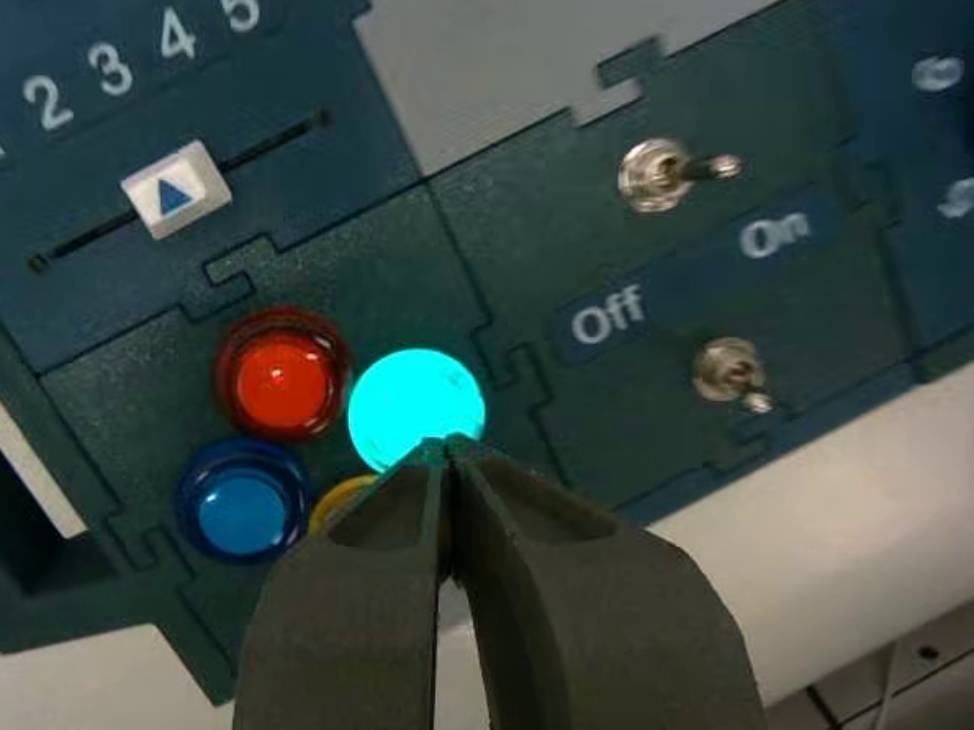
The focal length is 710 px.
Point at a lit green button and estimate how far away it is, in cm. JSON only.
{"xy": [414, 408], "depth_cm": 16.8}
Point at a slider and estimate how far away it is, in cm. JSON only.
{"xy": [177, 197], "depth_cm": 14.1}
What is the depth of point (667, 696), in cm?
6.9
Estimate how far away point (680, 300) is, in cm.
17.6
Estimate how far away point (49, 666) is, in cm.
27.6
